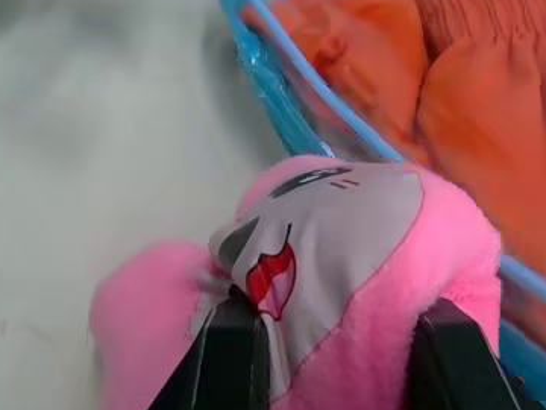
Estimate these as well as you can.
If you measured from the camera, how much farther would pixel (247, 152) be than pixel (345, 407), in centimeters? approximately 14.0 cm
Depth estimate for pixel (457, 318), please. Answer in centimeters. approximately 7.2 cm
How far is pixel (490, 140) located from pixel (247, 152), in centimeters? approximately 8.0 cm
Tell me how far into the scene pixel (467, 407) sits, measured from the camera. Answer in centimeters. approximately 6.0 cm
